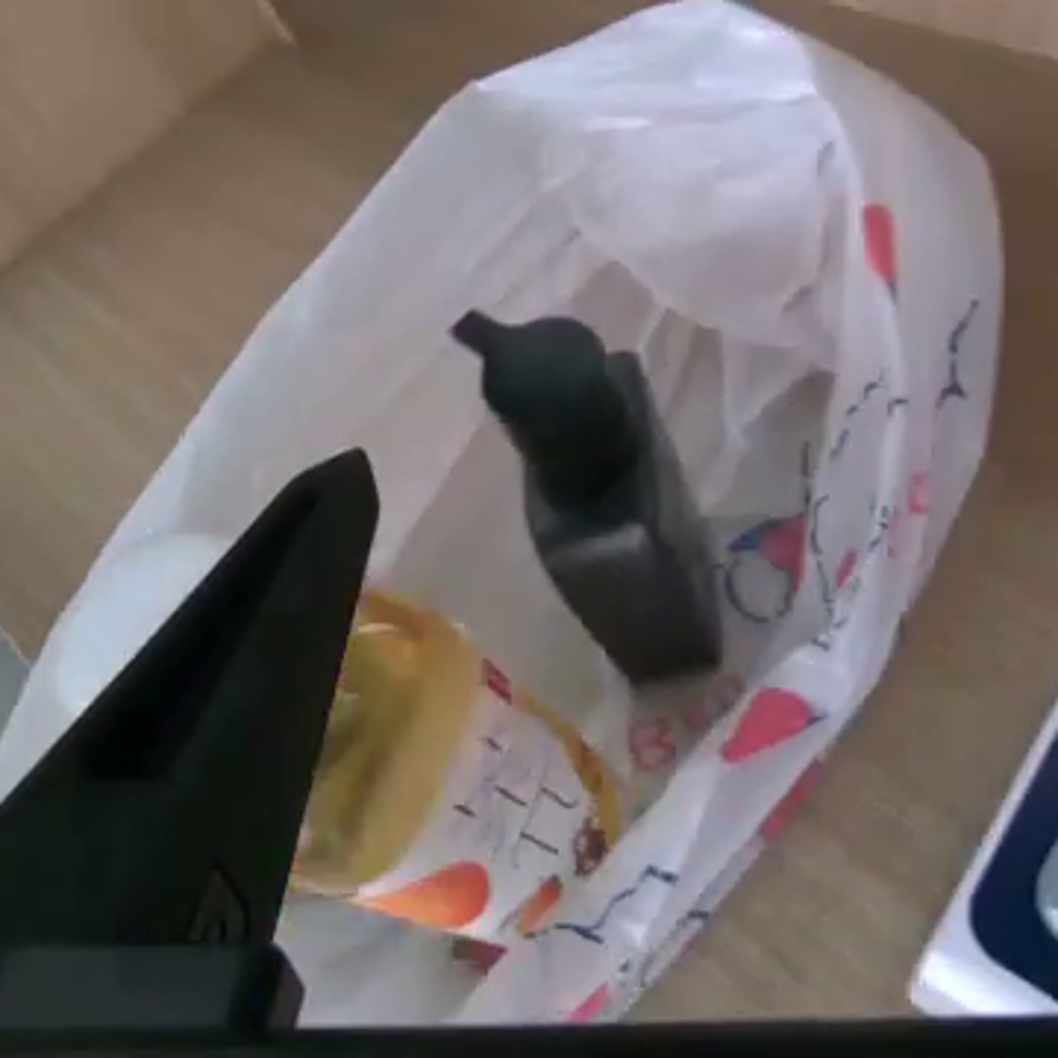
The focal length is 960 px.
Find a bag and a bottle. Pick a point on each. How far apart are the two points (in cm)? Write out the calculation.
Bag: pixel (686, 186), depth ≈ 32.4 cm
Bottle: pixel (621, 533), depth ≈ 24.2 cm
Difference in the image plane ≈ 11.8 cm
Depth difference = 32.4 − 24.2 = 8.2 cm
Total distance = √(difference in the image plane² + depth difference²) = √(11.8² + 8.2²) = 14.4 cm
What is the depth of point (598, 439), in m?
0.233
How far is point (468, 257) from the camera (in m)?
0.324
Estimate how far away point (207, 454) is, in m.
0.270
